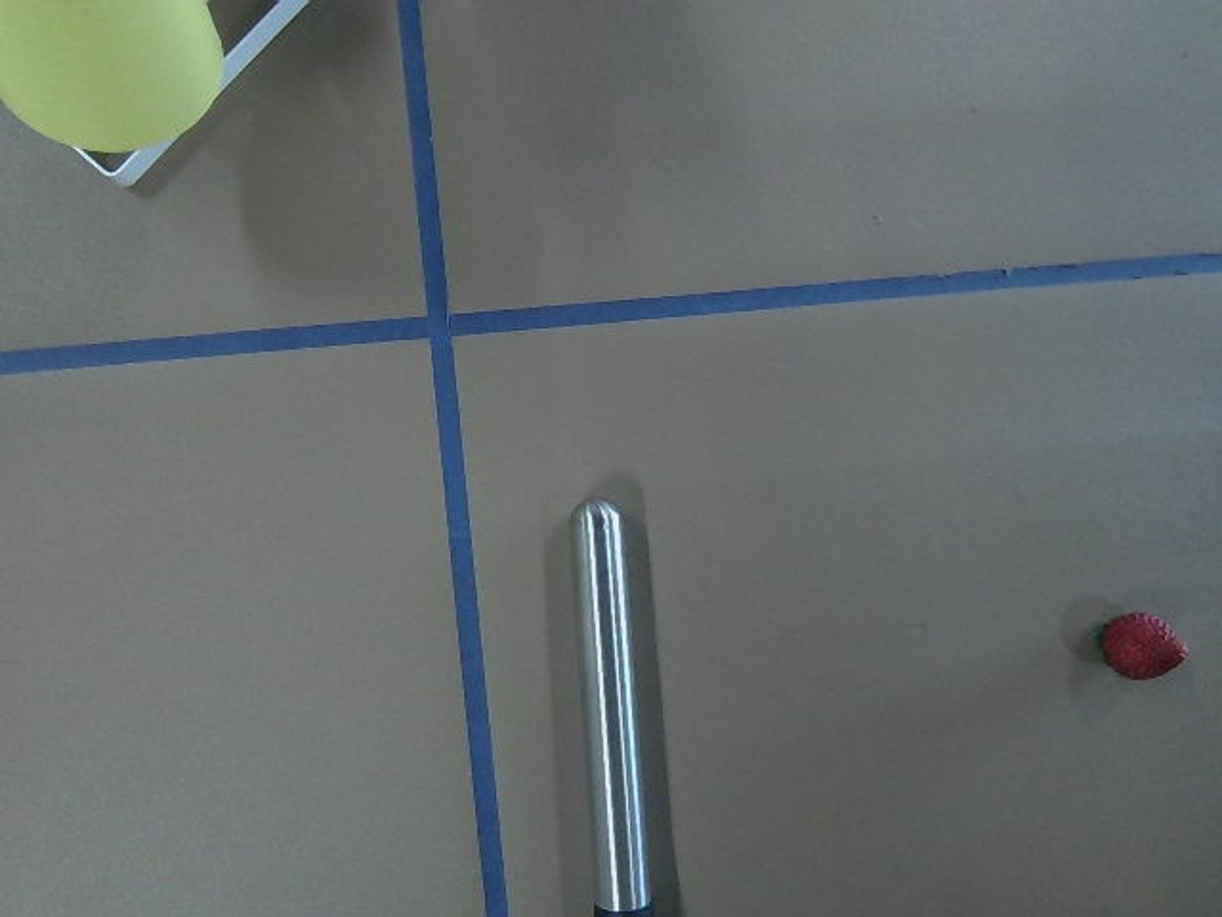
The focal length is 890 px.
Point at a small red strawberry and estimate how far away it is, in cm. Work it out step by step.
Pixel: (1142, 648)
Opposite edges: (1117, 670), (1164, 622)
Span in the image = √((1164 − 1117)² + (670 − 622)²) = 67 px
True span ≈ 3.0 cm
Depth = focal length × true span / span in the image = 890 × 3.0 / 67 = 39.9 cm
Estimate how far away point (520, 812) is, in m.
0.39
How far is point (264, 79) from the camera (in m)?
0.39
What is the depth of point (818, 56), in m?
0.41
